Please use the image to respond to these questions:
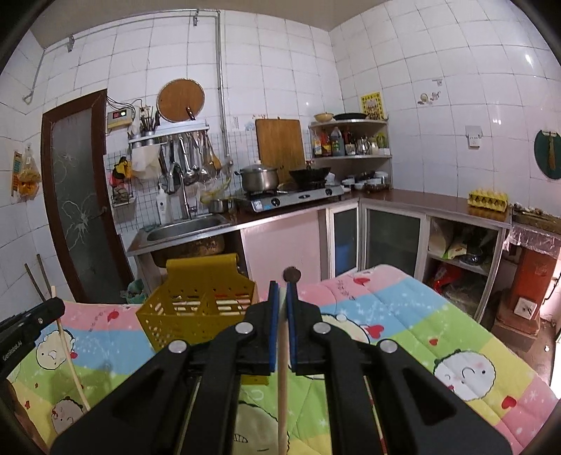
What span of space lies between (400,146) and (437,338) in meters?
1.843

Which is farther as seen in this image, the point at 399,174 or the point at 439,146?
the point at 399,174

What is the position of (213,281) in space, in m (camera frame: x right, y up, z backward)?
(-0.092, -0.070, -0.278)

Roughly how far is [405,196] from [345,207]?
0.491 m

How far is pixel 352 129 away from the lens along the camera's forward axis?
1.793 meters

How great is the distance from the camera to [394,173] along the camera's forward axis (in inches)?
69.13

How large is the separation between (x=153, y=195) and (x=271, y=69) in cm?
147.3

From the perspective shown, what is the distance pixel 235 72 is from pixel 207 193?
1.056 m

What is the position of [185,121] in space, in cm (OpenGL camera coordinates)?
(-68.8, 77.9, -131.1)

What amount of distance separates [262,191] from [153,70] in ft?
4.353

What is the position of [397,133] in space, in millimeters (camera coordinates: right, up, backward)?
(1042, 864, -1587)

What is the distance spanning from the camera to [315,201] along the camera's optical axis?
4.624ft

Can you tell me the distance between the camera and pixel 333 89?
1.911m

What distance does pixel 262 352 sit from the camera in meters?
0.068

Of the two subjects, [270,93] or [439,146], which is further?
[270,93]

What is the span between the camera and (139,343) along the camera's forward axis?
0.970ft

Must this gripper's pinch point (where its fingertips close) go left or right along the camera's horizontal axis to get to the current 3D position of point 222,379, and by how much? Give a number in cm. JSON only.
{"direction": "left", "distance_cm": 1.8}

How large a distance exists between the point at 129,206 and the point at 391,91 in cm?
236.0

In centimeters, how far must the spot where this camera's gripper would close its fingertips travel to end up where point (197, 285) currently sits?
19.5

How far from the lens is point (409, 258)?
124.4cm

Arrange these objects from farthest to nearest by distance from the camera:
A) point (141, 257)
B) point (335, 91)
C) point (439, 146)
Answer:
point (335, 91), point (439, 146), point (141, 257)

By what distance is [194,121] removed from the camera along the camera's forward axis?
4.401 feet

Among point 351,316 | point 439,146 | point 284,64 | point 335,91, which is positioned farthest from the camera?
point 335,91

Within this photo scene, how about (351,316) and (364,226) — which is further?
(364,226)

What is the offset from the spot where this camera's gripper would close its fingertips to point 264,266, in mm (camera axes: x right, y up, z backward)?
(-102, -182, -1158)

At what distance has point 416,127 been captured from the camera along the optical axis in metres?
1.411

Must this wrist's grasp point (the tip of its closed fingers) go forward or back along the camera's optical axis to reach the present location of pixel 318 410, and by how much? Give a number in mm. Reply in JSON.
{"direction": "forward", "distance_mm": 57}
